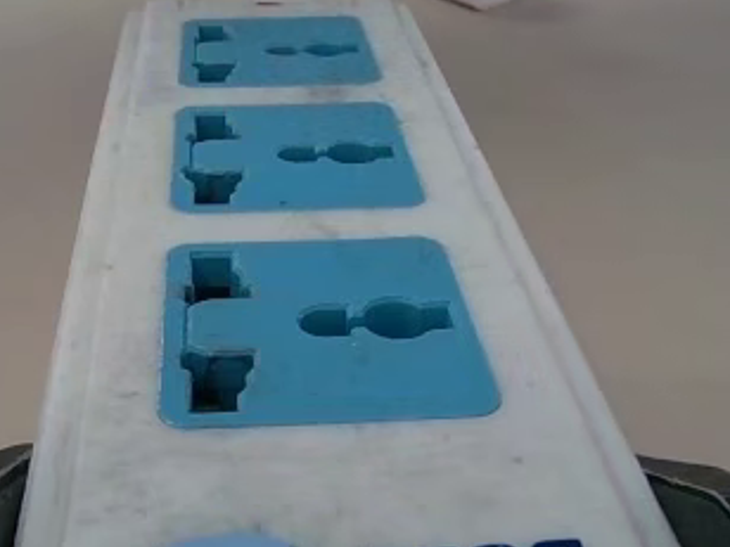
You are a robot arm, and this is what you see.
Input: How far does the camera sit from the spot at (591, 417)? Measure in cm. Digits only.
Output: 8.7
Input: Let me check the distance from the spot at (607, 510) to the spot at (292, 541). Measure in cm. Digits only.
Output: 2.6
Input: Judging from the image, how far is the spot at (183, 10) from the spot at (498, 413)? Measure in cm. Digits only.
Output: 11.6
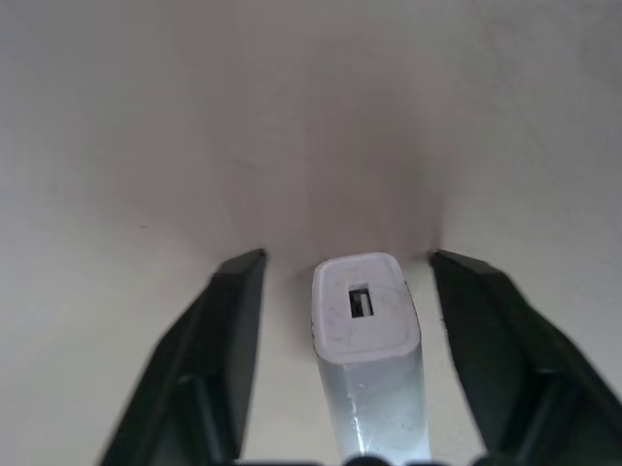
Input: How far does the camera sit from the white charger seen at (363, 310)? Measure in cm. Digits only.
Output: 9.0
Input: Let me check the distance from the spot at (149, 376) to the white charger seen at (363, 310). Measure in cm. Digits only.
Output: 4.7
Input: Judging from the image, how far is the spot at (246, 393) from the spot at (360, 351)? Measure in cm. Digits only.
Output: 2.9
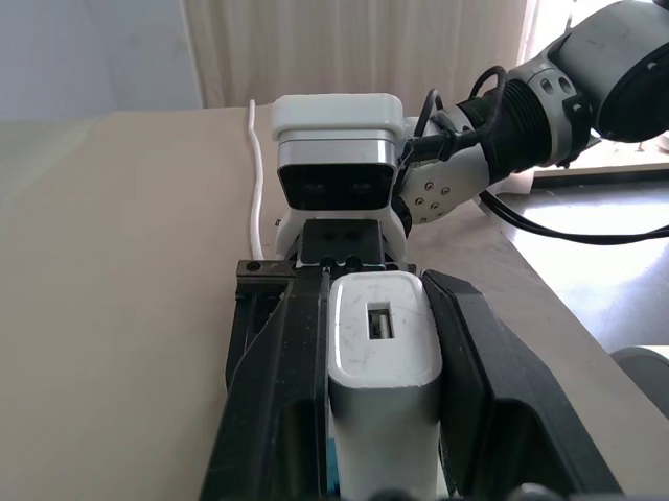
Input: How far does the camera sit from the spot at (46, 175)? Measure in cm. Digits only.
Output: 42.5
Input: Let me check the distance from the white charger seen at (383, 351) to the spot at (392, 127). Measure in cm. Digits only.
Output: 8.6
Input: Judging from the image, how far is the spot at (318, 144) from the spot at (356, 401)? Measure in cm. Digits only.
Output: 9.0
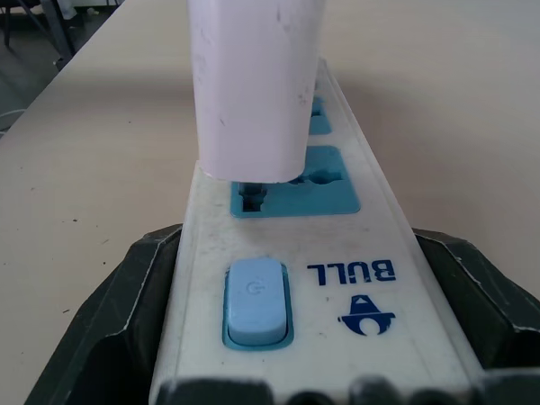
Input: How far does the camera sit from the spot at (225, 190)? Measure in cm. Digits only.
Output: 9.3
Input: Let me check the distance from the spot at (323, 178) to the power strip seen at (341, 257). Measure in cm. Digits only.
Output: 3.0
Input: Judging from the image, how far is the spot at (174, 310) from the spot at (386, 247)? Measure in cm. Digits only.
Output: 4.7
